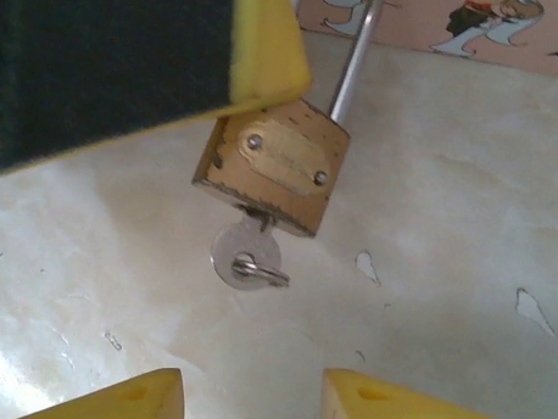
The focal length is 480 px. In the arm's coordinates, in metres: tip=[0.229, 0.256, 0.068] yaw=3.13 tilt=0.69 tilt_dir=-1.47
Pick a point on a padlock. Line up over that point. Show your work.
Padlock: at (272, 165)
Going straight down, the gripper lands at: (268, 367)
Offset right in the picture ≈ 0.005 m
Offset up in the picture ≈ 0.045 m
Picture right, in the arm's axes = (cos(yaw), sin(yaw)) = (cos(3.13), sin(3.13)) = (-1.000, 0.012)
Picture up, in the arm's axes = (-sin(yaw), cos(yaw)) = (-0.012, -1.000)
Move = offset right × picture right + offset up × picture up = 0.005 × (-1.000, 0.012) + 0.045 × (-0.012, -1.000) = (-0.006, -0.045) m
Goal = tip + move = (0.229, 0.256) + (-0.006, -0.045) = (0.223, 0.211) m
Length of the move = √((-0.006)² + (-0.045)²) = 0.045 m
Lined up to begin with (within 0.02 m)? 0.045 ≥ 0.02, so no
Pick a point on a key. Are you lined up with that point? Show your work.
Key: at (247, 255)
Going straight down, the gripper lands at: (268, 367)
Offset right in the picture ≈ 0.000 m
Offset up in the picture ≈ 0.028 m
Picture right, in the arm's axes = (cos(yaw), sin(yaw)) = (cos(3.13), sin(3.13)) = (-1.000, 0.012)
Picture up, in the arm's axes = (-sin(yaw), cos(yaw)) = (-0.012, -1.000)
Move = offset right × picture right + offset up × picture up = 0.000 × (-1.000, 0.012) + 0.028 × (-0.012, -1.000) = (0.000, -0.028) m
Goal = tip + move = (0.229, 0.256) + (0.000, -0.028) = (0.229, 0.228) m
Length of the move = √(0.000² + (-0.028)²) = 0.028 m
Lined up (within 0.02 m)? 0.028 ≥ 0.02, so no
